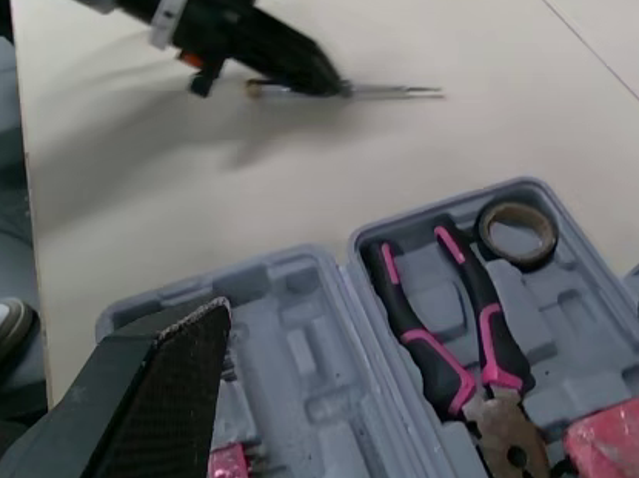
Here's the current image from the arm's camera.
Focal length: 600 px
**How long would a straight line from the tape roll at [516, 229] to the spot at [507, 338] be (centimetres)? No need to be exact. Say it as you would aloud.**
eight centimetres

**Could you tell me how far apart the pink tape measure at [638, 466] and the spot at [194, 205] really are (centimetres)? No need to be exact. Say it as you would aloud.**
twenty-eight centimetres

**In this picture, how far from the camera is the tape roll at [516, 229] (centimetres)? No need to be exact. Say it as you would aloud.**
thirty-three centimetres

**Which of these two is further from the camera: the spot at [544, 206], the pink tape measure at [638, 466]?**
the spot at [544, 206]

